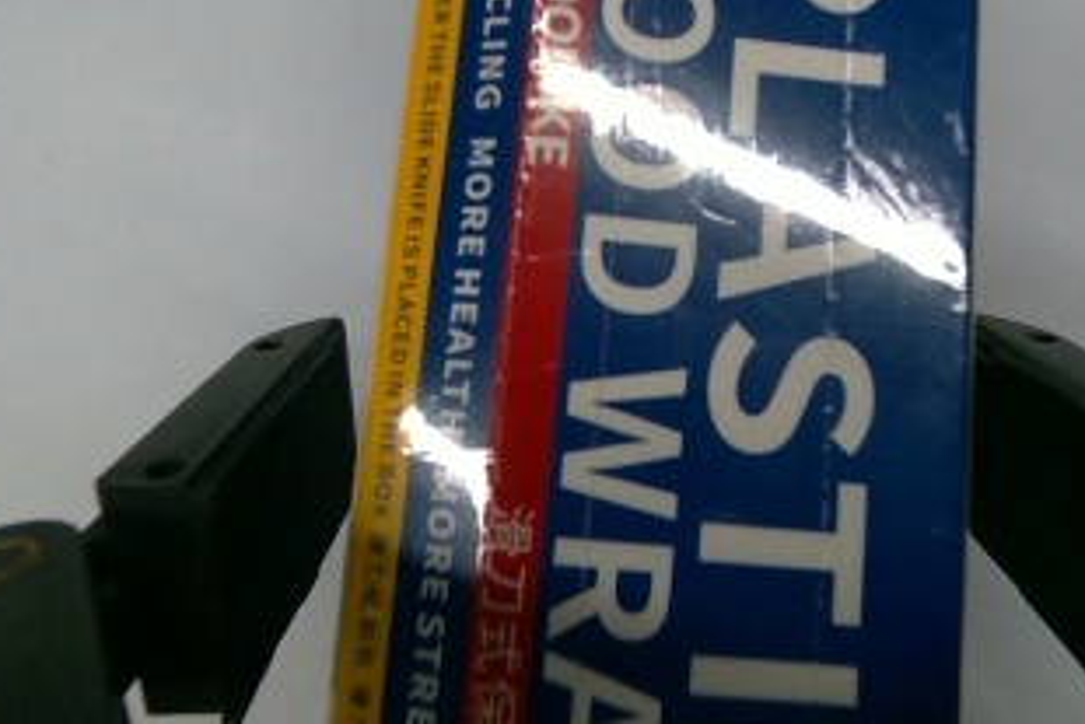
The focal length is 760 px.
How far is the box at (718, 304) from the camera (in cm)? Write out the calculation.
Physical span ≈ 5.1 cm
Edge pixels: (387, 298), (968, 310)
Apparent span = √((968 - 387)² + (310 - 298)²) = 581 px
Distance = focal length × physical span / apparent span = 760 × 5.1 / 581 = 6.7 cm
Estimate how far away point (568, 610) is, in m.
0.063
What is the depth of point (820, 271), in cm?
6.7
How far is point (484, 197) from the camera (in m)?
0.068
